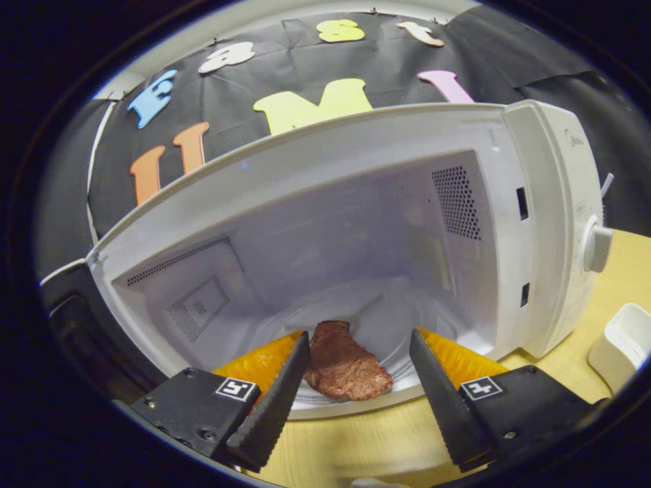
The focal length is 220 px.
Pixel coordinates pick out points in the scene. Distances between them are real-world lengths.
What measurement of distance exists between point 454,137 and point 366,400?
0.227m

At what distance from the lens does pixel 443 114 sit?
0.267 feet

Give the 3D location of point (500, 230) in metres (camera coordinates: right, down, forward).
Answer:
(0.111, -0.011, 0.105)

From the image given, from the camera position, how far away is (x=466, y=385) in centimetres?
5.6

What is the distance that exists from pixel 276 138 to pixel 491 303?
0.642 ft

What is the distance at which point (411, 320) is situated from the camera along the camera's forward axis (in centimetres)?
23.1

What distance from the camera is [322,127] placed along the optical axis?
8.4 cm

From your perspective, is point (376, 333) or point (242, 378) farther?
point (376, 333)

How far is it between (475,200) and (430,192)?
7.7cm

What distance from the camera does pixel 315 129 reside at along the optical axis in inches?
3.33

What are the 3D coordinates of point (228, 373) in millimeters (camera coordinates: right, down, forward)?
(-54, 75, 85)

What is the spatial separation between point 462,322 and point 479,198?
15.6 cm

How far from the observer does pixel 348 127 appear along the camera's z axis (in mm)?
84

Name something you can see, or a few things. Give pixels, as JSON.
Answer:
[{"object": "control knob", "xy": [597, 247]}, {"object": "tub", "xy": [628, 342]}]

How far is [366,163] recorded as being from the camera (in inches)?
3.51

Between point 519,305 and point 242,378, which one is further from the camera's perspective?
point 519,305

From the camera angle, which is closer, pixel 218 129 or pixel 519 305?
pixel 519 305

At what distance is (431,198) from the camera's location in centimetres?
19.2
